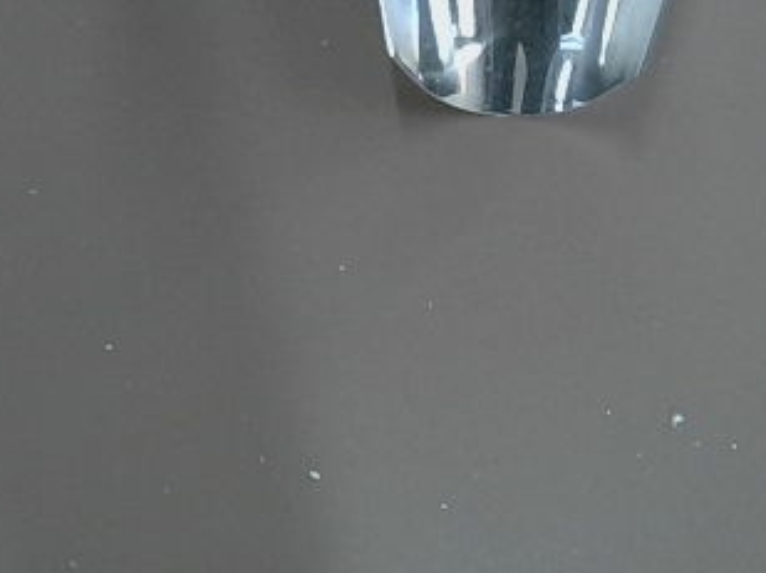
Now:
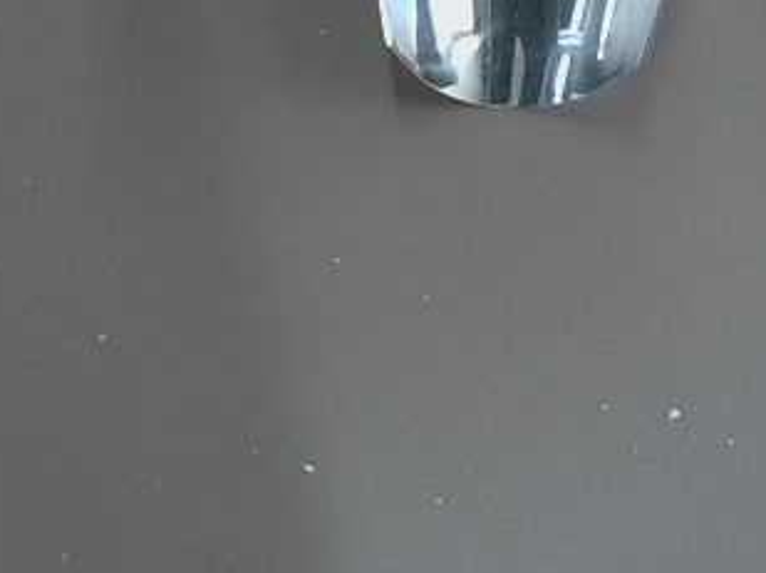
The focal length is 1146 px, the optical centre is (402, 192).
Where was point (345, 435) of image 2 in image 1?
[351, 441]
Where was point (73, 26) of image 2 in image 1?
[78, 38]
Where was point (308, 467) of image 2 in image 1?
[315, 474]
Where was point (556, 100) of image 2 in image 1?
[558, 107]
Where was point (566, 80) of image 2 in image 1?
[568, 87]
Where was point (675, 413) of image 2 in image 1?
[678, 418]
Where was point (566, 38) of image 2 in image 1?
[568, 43]
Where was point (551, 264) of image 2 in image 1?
[554, 270]
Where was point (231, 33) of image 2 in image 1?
[235, 44]
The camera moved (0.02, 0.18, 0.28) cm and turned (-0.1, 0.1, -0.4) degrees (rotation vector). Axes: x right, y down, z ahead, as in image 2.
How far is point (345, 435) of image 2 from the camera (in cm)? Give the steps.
Same point in image 1: (351, 441)
Lens distortion: small
With the camera's turn undone = (351, 441) rotated by (0.1, -0.1, 0.4) degrees = (347, 439)
Parallax in y = 439 - 435 = 4 px, too small to triangulate
Depth by eye ≈ 32.2 cm
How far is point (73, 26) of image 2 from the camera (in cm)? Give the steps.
Same point in image 1: (78, 38)
Lens distortion: small
With the camera's turn undone = (78, 38) rotated by (0.1, -0.1, 0.4) degrees = (77, 34)
Parallax in y = 34 - 26 = 8 px, too small to triangulate
Depth by eye ≈ 32.3 cm
